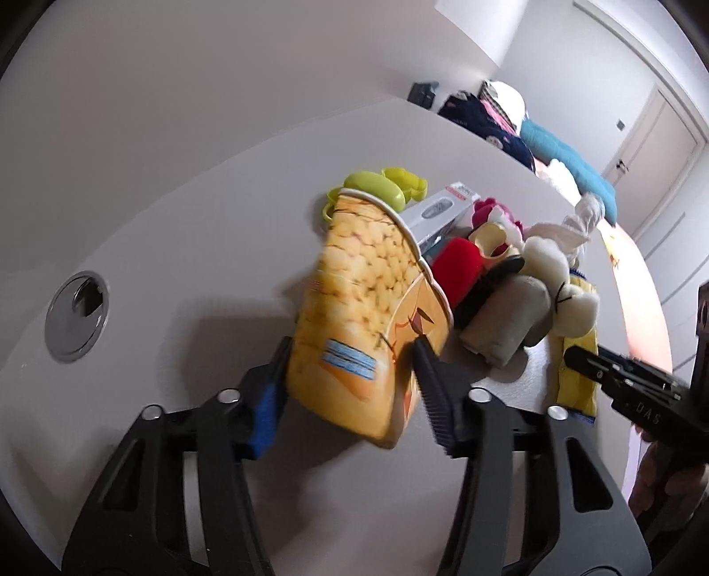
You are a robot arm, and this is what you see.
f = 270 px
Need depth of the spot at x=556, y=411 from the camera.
6.1 centimetres
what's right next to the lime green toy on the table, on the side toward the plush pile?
a grey and white box
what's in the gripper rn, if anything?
a puffy yellow-orange snack bag
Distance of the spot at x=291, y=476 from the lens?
9.8 centimetres
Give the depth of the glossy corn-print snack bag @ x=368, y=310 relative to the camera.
9.5 centimetres
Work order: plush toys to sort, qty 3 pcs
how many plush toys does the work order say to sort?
The work order says to sort 3 pcs.
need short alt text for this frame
A wrist-camera view of a black gripper at work over a grey table with a pile of toys and packages.
